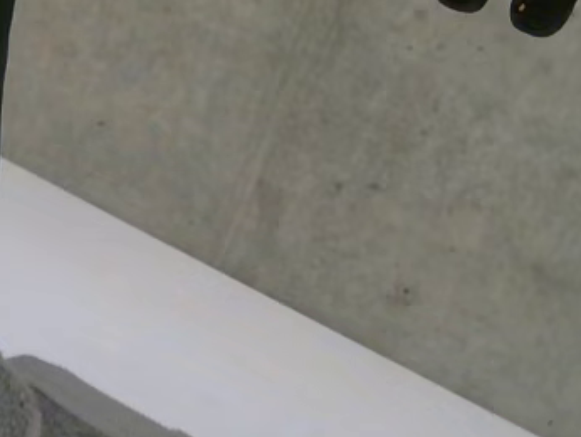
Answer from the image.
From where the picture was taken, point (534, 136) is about 0.664 m away.
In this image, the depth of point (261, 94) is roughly 0.745 m.
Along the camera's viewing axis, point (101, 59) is 0.801 m out.
